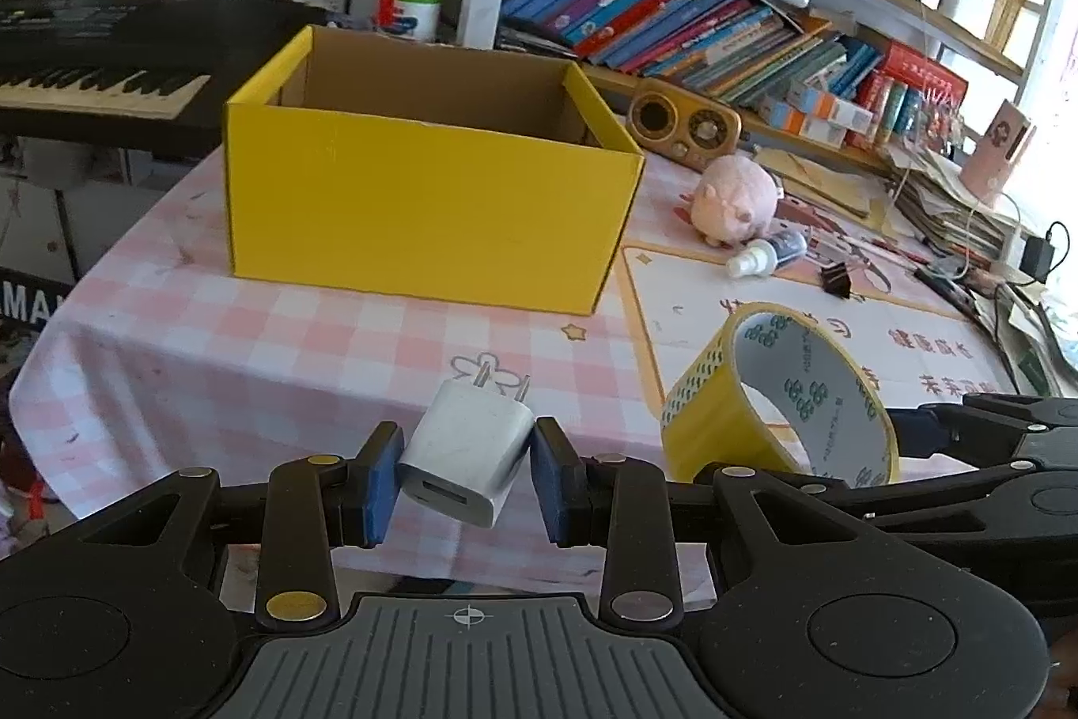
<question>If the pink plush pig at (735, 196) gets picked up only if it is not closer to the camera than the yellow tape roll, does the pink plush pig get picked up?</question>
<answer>yes</answer>
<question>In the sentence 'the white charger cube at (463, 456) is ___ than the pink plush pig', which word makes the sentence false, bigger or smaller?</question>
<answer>bigger</answer>
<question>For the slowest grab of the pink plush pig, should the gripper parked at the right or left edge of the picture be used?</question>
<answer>left</answer>
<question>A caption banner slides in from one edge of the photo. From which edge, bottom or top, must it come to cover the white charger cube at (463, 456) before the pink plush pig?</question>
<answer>bottom</answer>
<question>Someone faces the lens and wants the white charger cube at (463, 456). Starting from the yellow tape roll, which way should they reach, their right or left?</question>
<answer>right</answer>
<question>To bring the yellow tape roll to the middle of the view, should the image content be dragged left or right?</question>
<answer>left</answer>
